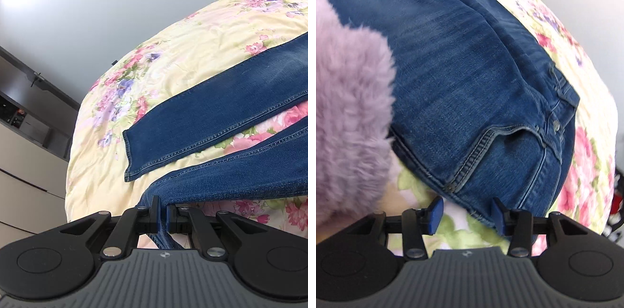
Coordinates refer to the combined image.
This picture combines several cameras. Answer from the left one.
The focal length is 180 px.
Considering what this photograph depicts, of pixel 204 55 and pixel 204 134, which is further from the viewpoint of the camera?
pixel 204 55

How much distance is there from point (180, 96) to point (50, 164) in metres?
1.68

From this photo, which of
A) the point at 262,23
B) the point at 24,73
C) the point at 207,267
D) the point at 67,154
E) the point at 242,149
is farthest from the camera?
the point at 67,154

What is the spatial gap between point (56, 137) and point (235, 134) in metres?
3.81

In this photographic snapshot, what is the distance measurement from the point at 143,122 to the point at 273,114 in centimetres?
32.2

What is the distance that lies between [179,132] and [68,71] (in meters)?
2.31

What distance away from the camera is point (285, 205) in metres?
0.20

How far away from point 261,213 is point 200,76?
377 millimetres

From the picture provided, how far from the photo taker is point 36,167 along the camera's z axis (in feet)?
4.83

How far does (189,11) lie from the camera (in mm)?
1403

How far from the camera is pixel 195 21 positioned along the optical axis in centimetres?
63.9

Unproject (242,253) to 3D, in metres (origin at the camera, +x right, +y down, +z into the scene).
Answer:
(0.033, 0.038, 0.053)

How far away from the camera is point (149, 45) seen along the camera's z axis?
800mm

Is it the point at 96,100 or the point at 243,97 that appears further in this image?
the point at 96,100

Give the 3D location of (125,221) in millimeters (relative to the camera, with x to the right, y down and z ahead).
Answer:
(-15, 35, 86)

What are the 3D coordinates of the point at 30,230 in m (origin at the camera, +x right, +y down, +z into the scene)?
(-1.095, 0.648, 1.146)

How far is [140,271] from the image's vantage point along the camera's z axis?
5.0 cm

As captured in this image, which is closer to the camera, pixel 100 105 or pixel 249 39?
pixel 249 39

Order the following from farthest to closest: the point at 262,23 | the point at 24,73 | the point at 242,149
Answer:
1. the point at 24,73
2. the point at 262,23
3. the point at 242,149

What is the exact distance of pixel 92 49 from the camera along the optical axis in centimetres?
179.0

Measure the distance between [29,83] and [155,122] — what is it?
2.23 metres

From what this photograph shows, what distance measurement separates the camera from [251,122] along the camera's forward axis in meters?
0.29

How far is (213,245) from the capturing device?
0.06m
